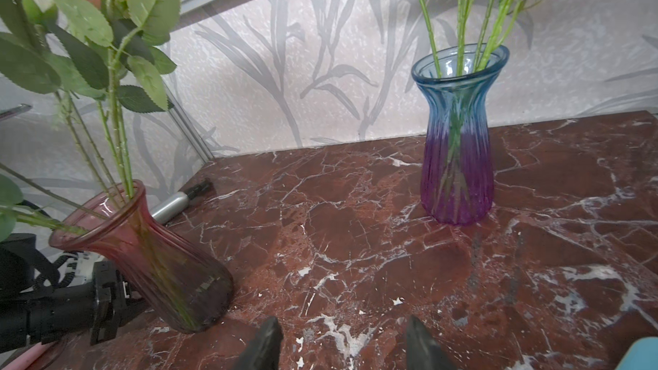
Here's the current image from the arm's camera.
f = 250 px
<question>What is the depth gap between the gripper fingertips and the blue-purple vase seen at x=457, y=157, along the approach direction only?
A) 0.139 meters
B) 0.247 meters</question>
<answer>B</answer>
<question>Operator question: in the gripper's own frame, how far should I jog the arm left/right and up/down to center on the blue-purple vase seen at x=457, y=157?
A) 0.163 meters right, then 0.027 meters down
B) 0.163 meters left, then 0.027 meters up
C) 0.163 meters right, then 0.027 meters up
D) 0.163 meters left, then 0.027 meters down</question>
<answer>A</answer>
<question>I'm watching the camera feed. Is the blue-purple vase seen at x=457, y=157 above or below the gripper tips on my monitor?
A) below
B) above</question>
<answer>B</answer>
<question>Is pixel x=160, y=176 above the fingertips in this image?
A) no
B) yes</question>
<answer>B</answer>
